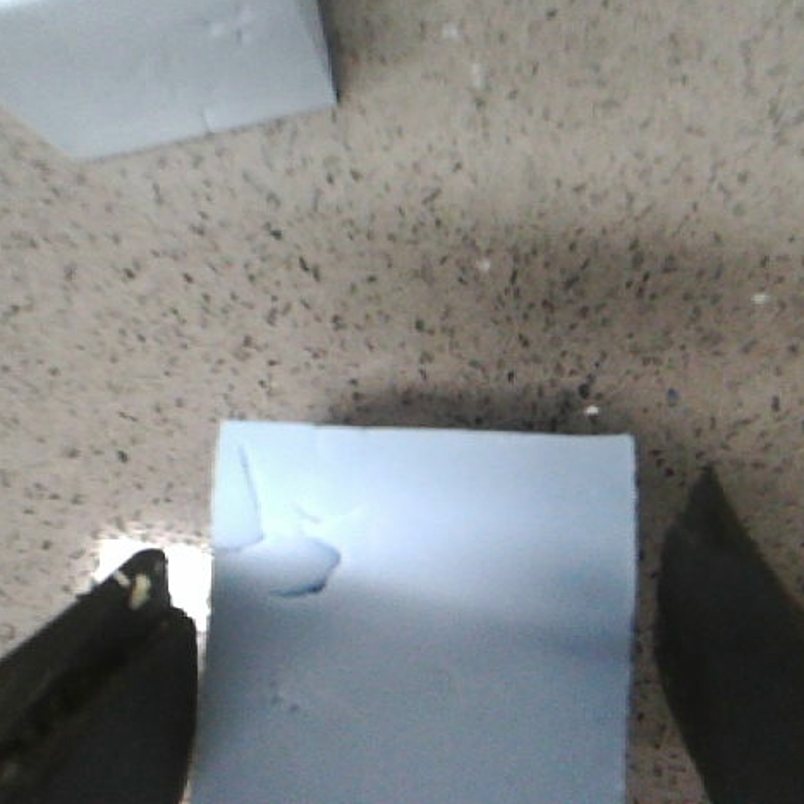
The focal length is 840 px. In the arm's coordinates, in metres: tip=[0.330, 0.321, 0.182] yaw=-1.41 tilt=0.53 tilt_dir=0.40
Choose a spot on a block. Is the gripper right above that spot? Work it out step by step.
Block: pixel (442, 703)
Where the gripper would land: (423, 604)
Gap right in the image ~ 0.003 m
Gap up in the image ~ -0.012 m
Image right, in the arm's axes = (cos(yaw), sin(yaw)) = (cos(-1.41), sin(-1.41)) = (0.160, -0.987)
Image up, in the arm's axes = (-sin(yaw), cos(yaw)) = (0.987, 0.160)
Move = gap right * image right + gap up * image up = 0.003 * (0.160, -0.987) + (-0.012) * (0.987, 0.160) = (-0.011, -0.005) m
Target = tip + move = (0.330, 0.321) + (-0.011, -0.005) = (0.319, 0.316) m
Length of the move = sqrt((-0.011)**2 + (-0.005)**2) = 0.012 m
Lined up (within 0.02 m)? 0.012 < 0.02, so yes
